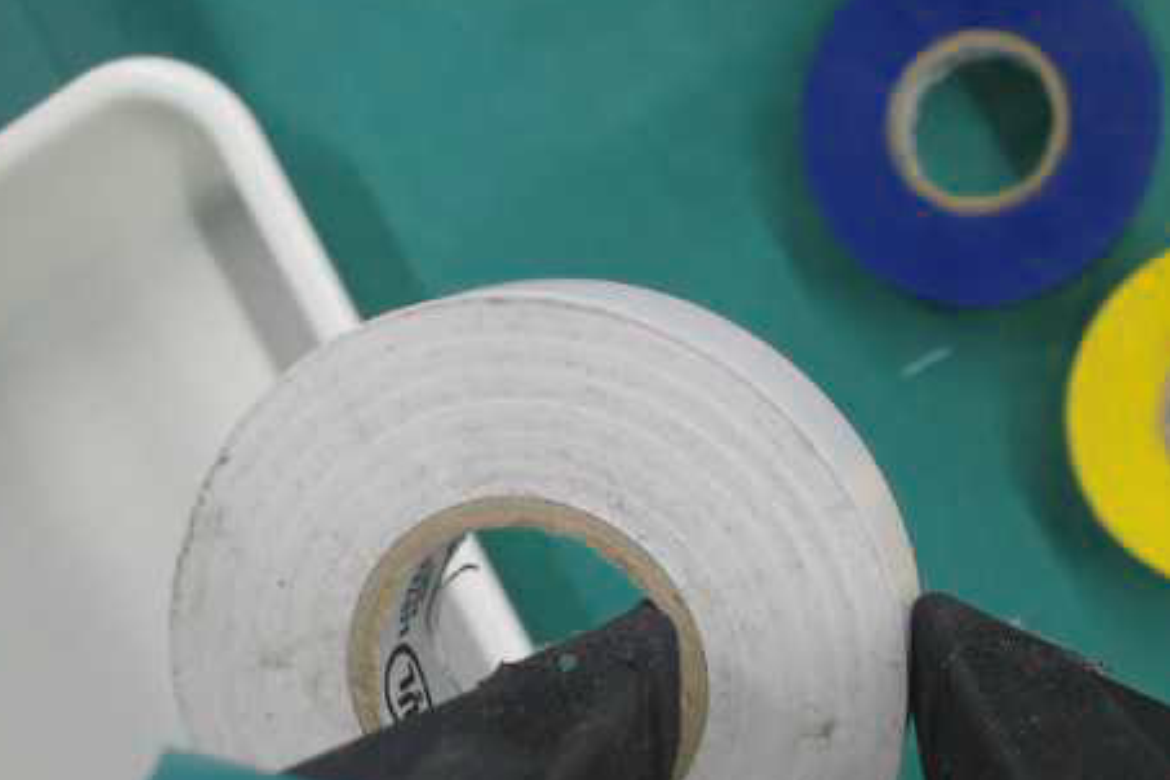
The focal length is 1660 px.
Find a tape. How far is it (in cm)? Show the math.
Location: (962, 251)
Edges: (804, 138), (1158, 138)
Size in the image = 1158 - 804 = 354 px
Actual size: about 7.3 cm
Depth = focal length * actual size / size in the image = 1660 * 7.3 / 354 = 34.2 cm
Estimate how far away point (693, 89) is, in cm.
37.2
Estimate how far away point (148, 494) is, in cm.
42.3
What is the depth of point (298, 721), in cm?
16.2
